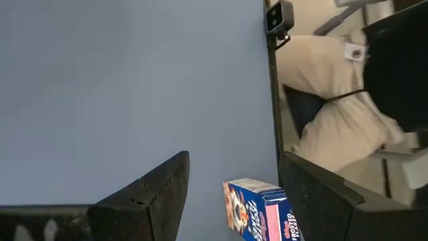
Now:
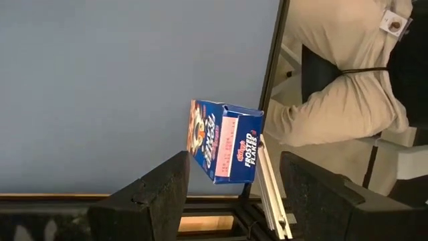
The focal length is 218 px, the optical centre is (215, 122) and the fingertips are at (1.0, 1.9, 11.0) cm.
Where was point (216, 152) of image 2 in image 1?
[266, 234]
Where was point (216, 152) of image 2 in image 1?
[266, 235]
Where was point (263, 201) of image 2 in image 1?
out of view
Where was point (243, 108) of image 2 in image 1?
[278, 193]
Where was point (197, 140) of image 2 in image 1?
[241, 220]
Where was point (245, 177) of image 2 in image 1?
out of view
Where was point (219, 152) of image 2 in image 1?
[269, 235]
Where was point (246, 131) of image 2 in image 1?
[286, 212]
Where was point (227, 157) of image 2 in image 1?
[277, 238]
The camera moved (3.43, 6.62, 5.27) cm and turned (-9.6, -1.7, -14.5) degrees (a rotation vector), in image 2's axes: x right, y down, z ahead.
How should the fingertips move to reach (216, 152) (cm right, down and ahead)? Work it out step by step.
Match in image 1: (266, 235)
Lens distortion: small
With the camera's turn undone = (266, 235) rotated by (9.6, 1.7, 14.5) degrees = (245, 202)
Shift in y = 202 - 152 = 50 px
Pixels from centre = 202 - 122 = 80 px
Depth = (focal length · move down - pixels from centre · move ahead) / shift = (218 · 6.62 - 80 · 5.27) / 50 = (1443.16 - 421.6) / 50 = 1021.56 / 50 = 20.4 cm
Right of the camera = (x - centre x) · depth / focal length = (216 - 215) · 20.4 / 218 = 0.1 cm
Down from the camera = (y - centre y) · depth / focal length = (152 - 122) · 20.4 / 218 = 2.8 cm
From the fingertips = (right, down, depth) - fingertips = (0.1, 2.8, 20.4) - (1.0, 1.9, 11.0) = (-0.9, 0.9, 9.4) cm
Between the fingers? no
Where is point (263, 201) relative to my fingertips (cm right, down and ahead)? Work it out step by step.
Match in image 1: out of view, so can't triangulate
Depth ≈ 27.3 cm
Right of the camera = (x - centre x) · depth / focal length = (263 - 215) · 27.3 / 218 = 6.0 cm
Down from the camera = (y - centre y) · depth / focal length = (201 - 122) · 27.3 / 218 = 9.9 cm
From the fingertips = (right, down, depth) - fingertips = (6.0, 9.9, 27.3) - (1.0, 1.9, 11.0) = (5.0, 8.0, 16.3) cm
Between the fingers? no
